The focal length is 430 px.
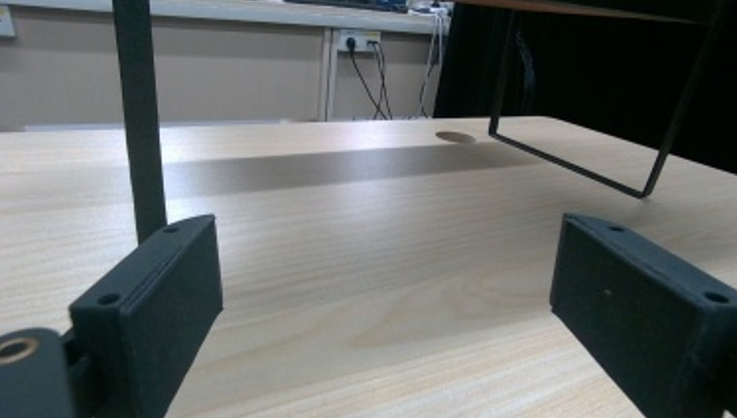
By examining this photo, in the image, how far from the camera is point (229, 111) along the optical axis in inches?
56.70

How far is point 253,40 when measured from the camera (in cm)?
137.7

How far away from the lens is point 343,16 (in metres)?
1.488

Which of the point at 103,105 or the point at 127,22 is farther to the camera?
the point at 103,105

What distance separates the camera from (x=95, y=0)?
1129mm

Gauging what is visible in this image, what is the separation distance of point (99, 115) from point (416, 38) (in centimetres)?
114.4

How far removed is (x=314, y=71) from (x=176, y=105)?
483 mm

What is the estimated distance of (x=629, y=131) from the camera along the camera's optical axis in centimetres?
103.4

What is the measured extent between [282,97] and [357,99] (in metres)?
0.302

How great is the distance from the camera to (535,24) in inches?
48.26

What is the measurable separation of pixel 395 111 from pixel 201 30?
792 mm

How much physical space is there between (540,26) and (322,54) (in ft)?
2.336

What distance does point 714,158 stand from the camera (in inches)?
34.09

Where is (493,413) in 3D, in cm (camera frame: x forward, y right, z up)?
(16.3, 4.7, -7.7)

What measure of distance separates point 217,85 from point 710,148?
131.6 centimetres

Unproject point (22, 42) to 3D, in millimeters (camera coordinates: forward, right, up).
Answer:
(1099, -927, 446)

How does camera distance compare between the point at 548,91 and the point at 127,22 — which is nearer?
the point at 127,22

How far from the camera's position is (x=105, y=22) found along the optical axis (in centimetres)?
116.3

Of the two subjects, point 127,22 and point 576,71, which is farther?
point 576,71

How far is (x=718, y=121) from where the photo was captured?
0.852 metres

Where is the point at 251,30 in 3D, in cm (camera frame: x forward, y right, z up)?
(136.1, -38.0, 57.6)
